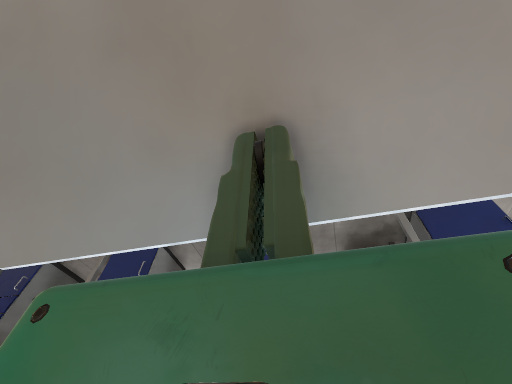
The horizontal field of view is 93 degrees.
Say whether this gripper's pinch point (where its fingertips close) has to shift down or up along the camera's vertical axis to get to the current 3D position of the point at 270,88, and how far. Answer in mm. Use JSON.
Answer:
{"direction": "up", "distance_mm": 23}

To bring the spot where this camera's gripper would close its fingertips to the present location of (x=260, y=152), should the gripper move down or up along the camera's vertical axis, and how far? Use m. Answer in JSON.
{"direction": "down", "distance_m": 0.018}

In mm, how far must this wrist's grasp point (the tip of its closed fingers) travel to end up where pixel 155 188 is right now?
79

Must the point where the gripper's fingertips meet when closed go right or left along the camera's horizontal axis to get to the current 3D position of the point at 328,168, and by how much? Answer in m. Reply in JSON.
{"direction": "right", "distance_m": 0.035}

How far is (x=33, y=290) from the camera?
2.15 m

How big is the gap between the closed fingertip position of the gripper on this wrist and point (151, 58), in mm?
83

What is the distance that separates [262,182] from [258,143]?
0.02 metres

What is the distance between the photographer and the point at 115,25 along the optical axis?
0.15 meters

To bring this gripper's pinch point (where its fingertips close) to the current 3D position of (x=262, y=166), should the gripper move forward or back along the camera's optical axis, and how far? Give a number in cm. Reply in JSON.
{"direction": "back", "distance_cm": 3.5}

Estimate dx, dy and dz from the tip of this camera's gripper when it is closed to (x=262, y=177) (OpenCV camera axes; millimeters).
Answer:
(-3, 29, -35)

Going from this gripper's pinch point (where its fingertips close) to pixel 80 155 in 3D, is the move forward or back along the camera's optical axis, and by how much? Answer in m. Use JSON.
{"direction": "forward", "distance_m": 0.024}

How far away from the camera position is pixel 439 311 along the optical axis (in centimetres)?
3.6

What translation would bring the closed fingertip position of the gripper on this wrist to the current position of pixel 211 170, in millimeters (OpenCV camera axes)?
(-32, 22, 7)

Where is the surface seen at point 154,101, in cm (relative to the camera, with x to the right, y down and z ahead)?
(-6.3, -5.6, 15.1)

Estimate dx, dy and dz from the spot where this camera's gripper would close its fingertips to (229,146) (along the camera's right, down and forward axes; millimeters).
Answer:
(-21, 8, 3)

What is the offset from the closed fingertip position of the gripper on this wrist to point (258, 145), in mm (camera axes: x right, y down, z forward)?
(-4, 15, -35)

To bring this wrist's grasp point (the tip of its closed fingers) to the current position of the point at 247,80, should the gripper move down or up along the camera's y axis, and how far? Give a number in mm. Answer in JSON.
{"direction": "up", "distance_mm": 28}

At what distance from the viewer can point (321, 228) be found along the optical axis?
6.333ft
